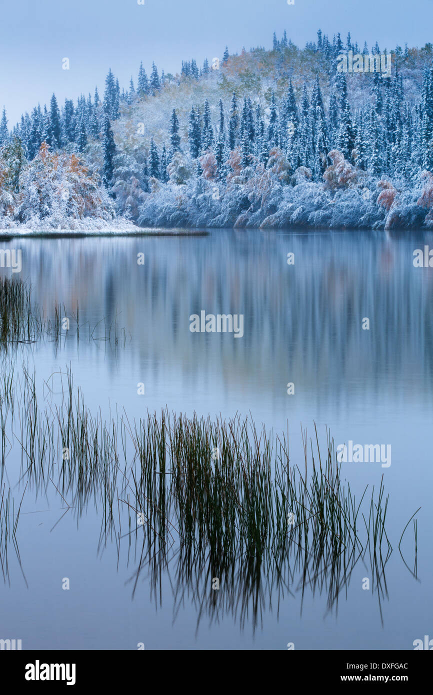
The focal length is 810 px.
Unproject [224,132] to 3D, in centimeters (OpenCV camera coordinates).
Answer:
(62, -1616, 6069)

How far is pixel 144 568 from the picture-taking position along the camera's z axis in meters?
3.98

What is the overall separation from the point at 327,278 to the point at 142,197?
36.2 meters

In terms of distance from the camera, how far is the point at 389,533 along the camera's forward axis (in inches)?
175

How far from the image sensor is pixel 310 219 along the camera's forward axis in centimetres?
5134

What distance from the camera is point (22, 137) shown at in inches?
2665

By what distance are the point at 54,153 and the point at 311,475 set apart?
4424cm

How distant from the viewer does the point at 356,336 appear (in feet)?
41.2

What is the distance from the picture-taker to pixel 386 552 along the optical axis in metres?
4.12

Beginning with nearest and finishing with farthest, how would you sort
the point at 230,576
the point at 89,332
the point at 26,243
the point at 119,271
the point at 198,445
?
the point at 230,576, the point at 198,445, the point at 89,332, the point at 119,271, the point at 26,243

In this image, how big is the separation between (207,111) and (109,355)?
5540 cm

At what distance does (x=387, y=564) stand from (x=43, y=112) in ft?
222

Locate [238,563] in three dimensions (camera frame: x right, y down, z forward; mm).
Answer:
(104, 1035, 3859)

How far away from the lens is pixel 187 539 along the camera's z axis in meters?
4.04

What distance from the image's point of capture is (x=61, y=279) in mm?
19922

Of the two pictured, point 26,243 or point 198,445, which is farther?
point 26,243

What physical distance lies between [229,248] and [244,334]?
823 inches

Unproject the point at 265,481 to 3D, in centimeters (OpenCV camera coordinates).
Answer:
(25, 70, 422)

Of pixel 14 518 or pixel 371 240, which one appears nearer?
pixel 14 518

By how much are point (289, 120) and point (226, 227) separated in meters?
12.3

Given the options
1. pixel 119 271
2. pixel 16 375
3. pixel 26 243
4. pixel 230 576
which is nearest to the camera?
pixel 230 576

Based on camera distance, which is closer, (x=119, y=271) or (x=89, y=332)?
(x=89, y=332)

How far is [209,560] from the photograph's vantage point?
3906mm
